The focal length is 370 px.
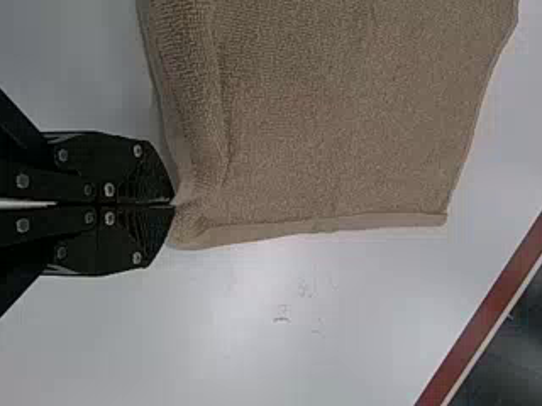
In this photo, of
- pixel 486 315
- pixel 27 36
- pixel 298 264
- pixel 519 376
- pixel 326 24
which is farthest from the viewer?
pixel 519 376

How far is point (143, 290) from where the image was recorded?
268 millimetres

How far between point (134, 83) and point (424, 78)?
24.1 cm

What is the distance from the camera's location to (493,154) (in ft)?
1.304

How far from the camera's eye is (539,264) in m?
2.524

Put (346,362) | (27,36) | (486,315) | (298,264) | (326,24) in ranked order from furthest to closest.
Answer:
(486,315), (346,362), (298,264), (326,24), (27,36)

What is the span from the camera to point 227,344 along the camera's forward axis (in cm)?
31.8

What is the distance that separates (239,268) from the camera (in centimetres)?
29.8

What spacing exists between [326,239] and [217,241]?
101 millimetres

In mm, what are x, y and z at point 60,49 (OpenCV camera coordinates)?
(-115, -84, 208)

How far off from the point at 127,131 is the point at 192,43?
0.068 metres

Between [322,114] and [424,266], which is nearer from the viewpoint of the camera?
[322,114]

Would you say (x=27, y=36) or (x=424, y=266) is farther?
(x=424, y=266)

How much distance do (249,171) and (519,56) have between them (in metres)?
0.314

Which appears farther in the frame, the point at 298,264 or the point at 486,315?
the point at 486,315

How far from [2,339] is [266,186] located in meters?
0.195

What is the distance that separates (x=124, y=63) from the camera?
0.222 metres

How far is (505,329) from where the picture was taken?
8.699ft

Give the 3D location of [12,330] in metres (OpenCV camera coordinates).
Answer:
(-0.161, 0.080, 0.240)

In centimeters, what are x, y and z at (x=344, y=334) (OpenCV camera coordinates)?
(7.8, 13.9, 38.5)

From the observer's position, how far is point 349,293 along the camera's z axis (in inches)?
14.44

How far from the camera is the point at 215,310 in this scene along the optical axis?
0.301 metres

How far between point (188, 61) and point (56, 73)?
0.072 meters
